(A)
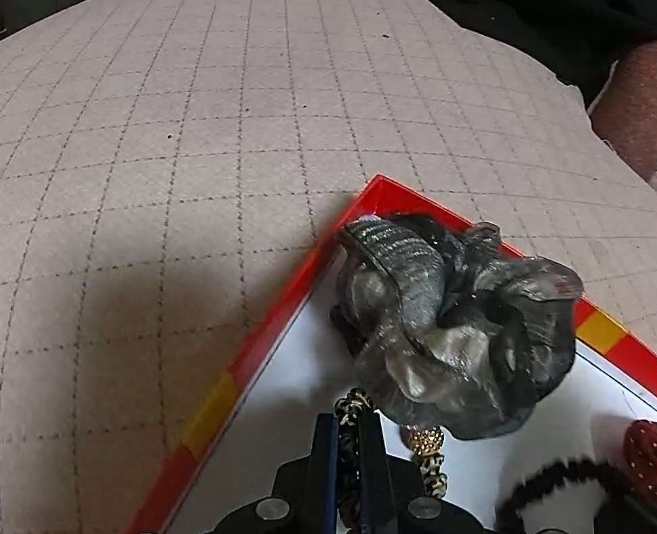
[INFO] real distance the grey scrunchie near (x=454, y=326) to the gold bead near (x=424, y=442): 5.0cm
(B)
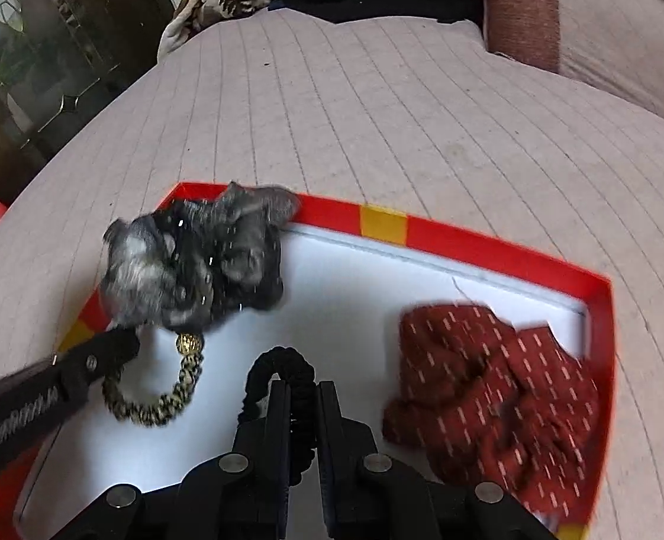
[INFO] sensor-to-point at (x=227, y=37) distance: 48.6cm
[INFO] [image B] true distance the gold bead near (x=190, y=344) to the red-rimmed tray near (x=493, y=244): 16.0cm
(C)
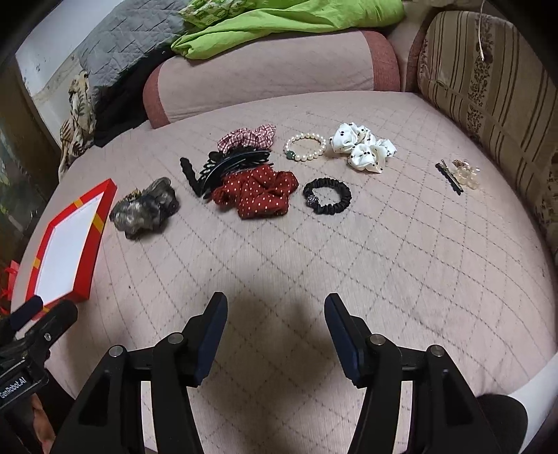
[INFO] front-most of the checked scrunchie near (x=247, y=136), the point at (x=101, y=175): the checked scrunchie near (x=247, y=136)
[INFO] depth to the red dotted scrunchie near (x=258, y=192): 23.6cm
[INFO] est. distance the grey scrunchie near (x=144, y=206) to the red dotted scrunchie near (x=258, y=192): 13.7cm
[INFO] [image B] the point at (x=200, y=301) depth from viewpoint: 15.8cm
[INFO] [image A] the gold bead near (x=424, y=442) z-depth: 13.5cm
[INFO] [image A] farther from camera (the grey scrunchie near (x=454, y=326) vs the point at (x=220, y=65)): the point at (x=220, y=65)
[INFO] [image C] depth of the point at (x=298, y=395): 13.5cm
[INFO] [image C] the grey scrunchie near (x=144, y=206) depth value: 21.7cm
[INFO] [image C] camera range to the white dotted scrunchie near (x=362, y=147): 24.1cm
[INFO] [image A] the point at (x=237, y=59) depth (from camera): 28.3cm
